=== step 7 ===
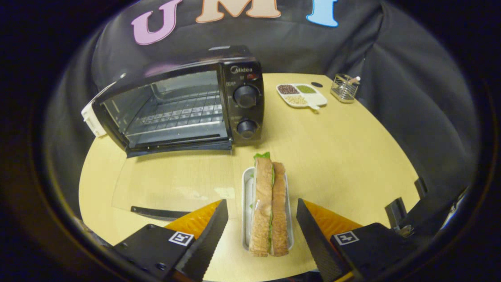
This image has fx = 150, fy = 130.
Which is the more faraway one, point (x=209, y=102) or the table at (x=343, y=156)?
point (x=209, y=102)
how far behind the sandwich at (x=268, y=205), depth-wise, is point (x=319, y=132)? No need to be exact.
~22 cm
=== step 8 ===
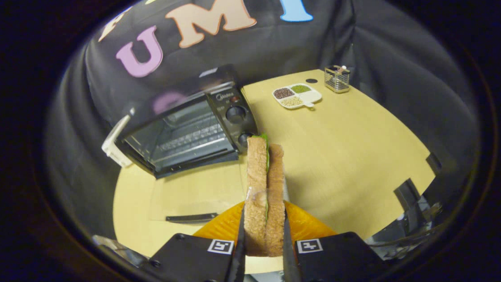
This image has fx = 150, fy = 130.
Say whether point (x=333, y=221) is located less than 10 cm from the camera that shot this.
nope
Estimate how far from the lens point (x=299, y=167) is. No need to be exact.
~29 cm
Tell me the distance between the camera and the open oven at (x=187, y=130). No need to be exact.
~44 cm
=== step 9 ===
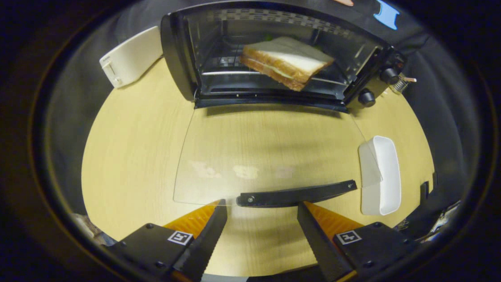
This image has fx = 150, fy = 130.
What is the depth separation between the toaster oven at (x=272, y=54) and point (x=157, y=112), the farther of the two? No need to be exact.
~8 cm
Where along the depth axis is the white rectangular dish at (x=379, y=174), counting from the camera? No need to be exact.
~14 cm
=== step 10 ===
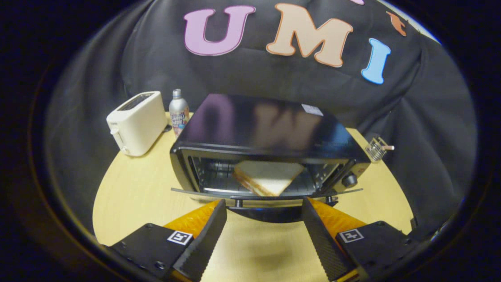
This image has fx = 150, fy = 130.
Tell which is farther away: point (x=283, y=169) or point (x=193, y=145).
point (x=283, y=169)
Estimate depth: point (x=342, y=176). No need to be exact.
~23 cm
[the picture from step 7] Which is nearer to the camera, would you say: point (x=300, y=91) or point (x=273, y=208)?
point (x=273, y=208)
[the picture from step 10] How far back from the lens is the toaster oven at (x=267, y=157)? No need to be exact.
~19 cm
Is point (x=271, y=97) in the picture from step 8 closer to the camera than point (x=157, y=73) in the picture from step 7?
nope
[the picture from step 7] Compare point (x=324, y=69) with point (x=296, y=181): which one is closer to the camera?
point (x=296, y=181)
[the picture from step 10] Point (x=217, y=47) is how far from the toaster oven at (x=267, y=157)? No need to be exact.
~55 cm
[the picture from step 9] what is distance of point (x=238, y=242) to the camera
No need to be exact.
~14 cm
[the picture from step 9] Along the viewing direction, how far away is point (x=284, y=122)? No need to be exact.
~24 cm
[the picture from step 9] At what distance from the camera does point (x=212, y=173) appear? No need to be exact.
~19 cm
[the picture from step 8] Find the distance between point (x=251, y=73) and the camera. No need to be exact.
~63 cm
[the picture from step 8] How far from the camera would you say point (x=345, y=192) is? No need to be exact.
~22 cm
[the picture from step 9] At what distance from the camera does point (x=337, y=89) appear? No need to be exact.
~22 cm
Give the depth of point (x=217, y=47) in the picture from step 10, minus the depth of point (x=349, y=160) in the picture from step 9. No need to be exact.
26 cm
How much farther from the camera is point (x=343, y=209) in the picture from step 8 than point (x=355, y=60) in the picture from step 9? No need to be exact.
3 cm
